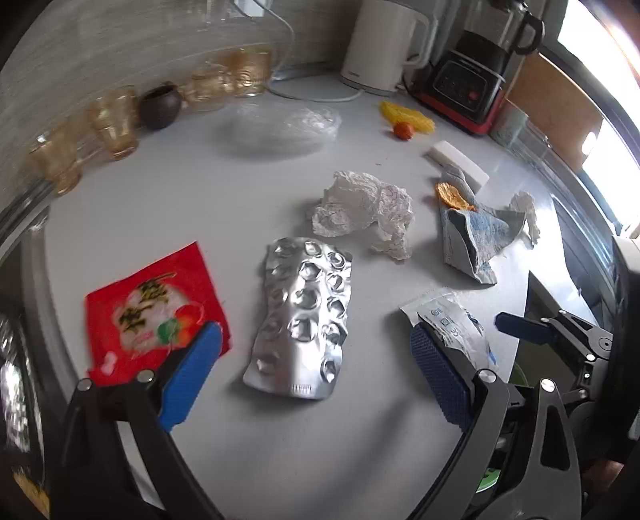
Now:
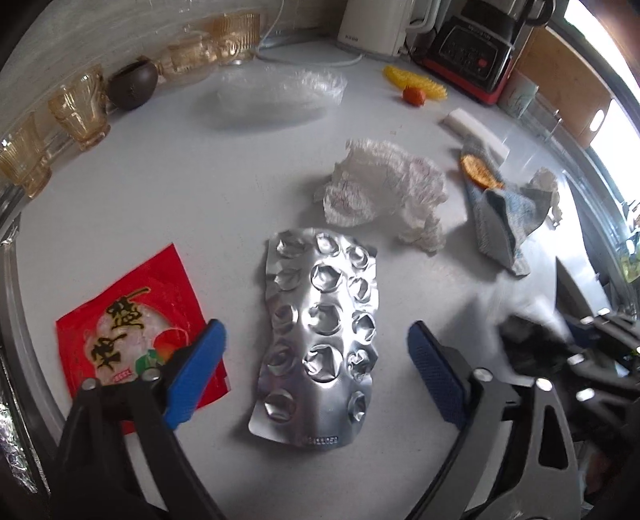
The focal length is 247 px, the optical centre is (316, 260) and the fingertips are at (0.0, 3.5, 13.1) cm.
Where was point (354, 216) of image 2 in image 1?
[335, 229]
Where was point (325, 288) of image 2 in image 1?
[309, 278]
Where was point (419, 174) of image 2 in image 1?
[388, 198]
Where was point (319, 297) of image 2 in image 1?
[304, 284]
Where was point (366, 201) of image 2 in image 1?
[345, 218]
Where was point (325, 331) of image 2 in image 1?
[305, 306]
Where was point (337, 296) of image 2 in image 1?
[317, 284]
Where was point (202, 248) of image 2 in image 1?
[219, 247]
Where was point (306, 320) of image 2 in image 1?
[292, 299]
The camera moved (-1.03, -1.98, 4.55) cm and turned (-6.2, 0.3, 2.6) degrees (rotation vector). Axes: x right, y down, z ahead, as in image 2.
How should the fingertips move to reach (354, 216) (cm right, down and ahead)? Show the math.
Same point in image 1: (335, 229)
Lens distortion: small
Without the rotation = (335, 229) rotated by (6.2, -0.3, -2.6) degrees = (332, 201)
Disparity in x = 332 - 354 = -22 px
Pixels from centre = 332 - 316 = 16 px
Depth = (focal length * move right - pixels from centre * move ahead) / disparity = (247 * (-1.03) - 16 * 4.55) / (-22) = (-254.41 - 72.8) / (-22) = -327.21 / (-22) = 14.9 cm
Right of the camera = (x - centre x) * depth / focal length = (354 - 316) * 14.9 / 247 = 2.3 cm
Down from the camera = (y - centre y) * depth / focal length = (216 - 260) * 14.9 / 247 = -2.7 cm
Offset = (right, down, depth) - fingertips = (2.3, -2.7, 14.9) - (0.0, 3.5, 13.1) = (2.3, -6.2, 1.8) cm
Would the fingertips close on that exact spot? no
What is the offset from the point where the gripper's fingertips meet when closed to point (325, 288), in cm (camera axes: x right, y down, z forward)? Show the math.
Same point in image 1: (309, 278)
Lens distortion: small
Without the rotation = (309, 278) rotated by (6.2, -0.3, -2.6) degrees = (308, 252)
Disparity in y = 252 - 288 = -36 px
Pixels from centre = 252 - 260 = -8 px
Depth = (focal length * move down - pixels from centre * move ahead) / disparity = (247 * (-1.98) - (-8) * 4.55) / (-36) = (-489.06 - (-36.4)) / (-36) = -452.66 / (-36) = 12.6 cm
Right of the camera = (x - centre x) * depth / focal length = (325 - 316) * 12.6 / 247 = 0.5 cm
Down from the camera = (y - centre y) * depth / focal length = (288 - 260) * 12.6 / 247 = 1.4 cm
Offset = (right, down, depth) - fingertips = (0.5, 1.4, 12.6) - (0.0, 3.5, 13.1) = (0.5, -2.1, -0.5) cm
Would the fingertips close on that exact spot? no
